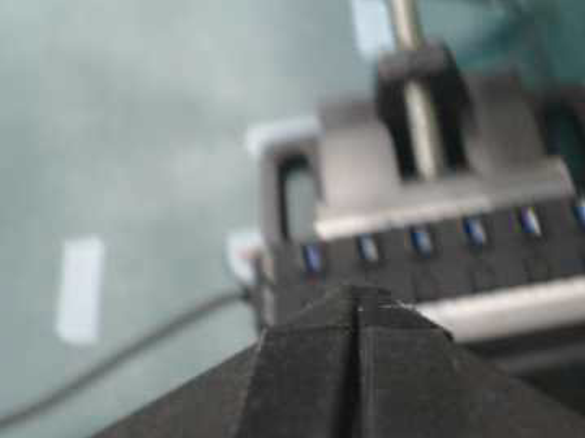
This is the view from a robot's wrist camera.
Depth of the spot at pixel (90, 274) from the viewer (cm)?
The depth of the spot at pixel (90, 274) is 50.1 centimetres.
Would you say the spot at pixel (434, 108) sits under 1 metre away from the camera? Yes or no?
yes
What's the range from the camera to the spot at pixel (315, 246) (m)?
From the viewpoint of this photo, the spot at pixel (315, 246) is 0.408 metres away.
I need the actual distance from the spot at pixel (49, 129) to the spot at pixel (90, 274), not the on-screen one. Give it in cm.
The segment joining the spot at pixel (49, 129) and the spot at pixel (90, 274) has a length of 11.3 centimetres.
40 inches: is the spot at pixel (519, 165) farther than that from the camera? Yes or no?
no
